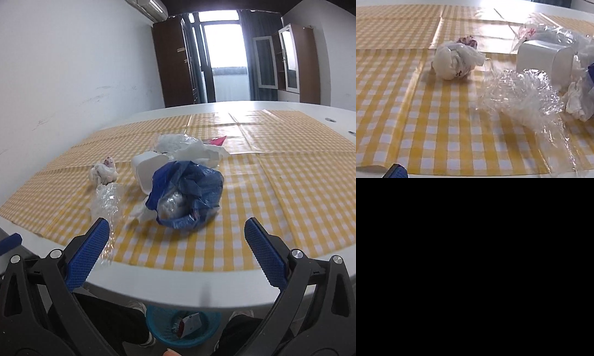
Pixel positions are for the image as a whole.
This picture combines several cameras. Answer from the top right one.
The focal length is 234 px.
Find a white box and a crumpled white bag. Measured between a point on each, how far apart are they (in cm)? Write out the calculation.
White box: at (545, 59), depth ≈ 28.8 cm
Crumpled white bag: at (455, 61), depth ≈ 28.9 cm
Offset across the image ≈ 11.4 cm
Depth offset = 28.9 - 28.8 = 0.1 cm
Distance = √(offset across the image² + depth offset²) = √(11.4² + 0.1²) = 11.4 cm
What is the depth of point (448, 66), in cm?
28.7
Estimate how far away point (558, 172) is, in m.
0.193
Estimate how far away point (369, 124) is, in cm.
20.6
